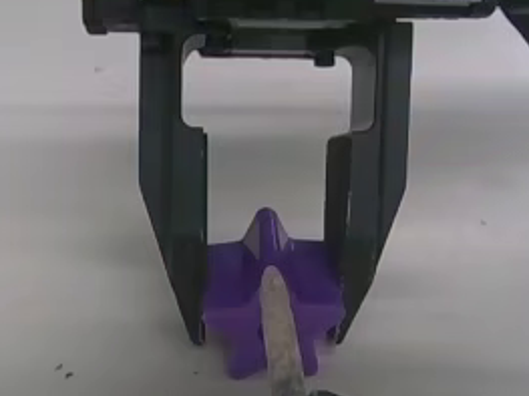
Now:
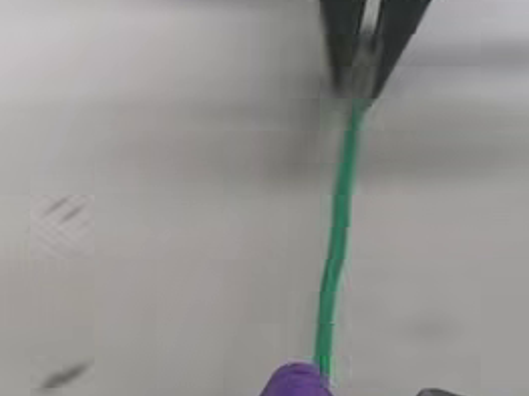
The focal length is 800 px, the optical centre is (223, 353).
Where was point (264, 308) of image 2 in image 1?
out of view
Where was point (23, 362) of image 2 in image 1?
out of view
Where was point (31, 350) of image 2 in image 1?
out of view
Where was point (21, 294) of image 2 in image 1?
out of view
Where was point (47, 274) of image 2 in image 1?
out of view
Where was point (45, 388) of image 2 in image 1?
out of view
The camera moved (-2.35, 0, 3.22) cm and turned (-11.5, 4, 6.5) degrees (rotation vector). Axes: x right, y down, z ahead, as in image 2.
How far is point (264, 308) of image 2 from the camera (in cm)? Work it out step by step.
Same point in image 1: out of view, so can't triangulate
Depth ≈ 13.8 cm
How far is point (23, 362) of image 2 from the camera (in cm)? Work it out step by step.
Same point in image 1: out of view, so can't triangulate
Depth ≈ 13.4 cm
